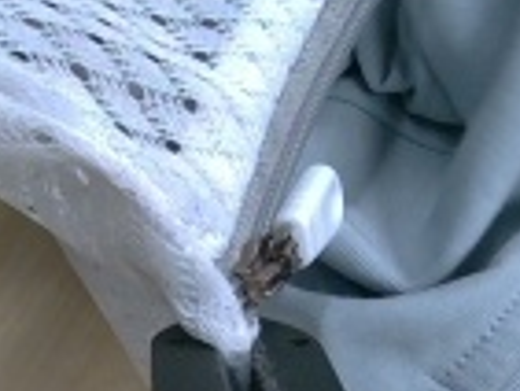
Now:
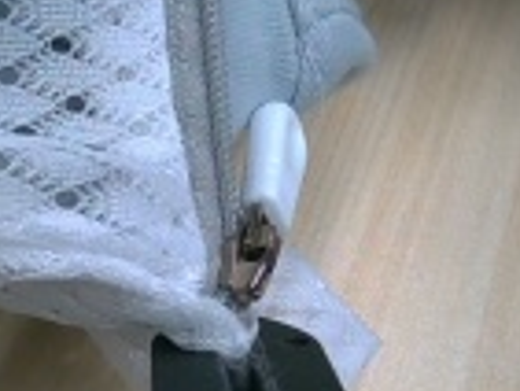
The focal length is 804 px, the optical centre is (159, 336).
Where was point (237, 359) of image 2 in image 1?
on the gripper
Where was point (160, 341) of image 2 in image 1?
on the gripper
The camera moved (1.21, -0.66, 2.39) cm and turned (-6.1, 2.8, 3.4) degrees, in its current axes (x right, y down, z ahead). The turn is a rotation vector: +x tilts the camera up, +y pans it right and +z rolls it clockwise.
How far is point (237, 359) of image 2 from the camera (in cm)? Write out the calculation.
Same point in image 1: it moves with the camera, so can't triangulate
Depth ≈ 9.3 cm
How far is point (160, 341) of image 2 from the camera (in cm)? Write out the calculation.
Same point in image 1: it moves with the camera, so can't triangulate
Depth ≈ 9.4 cm
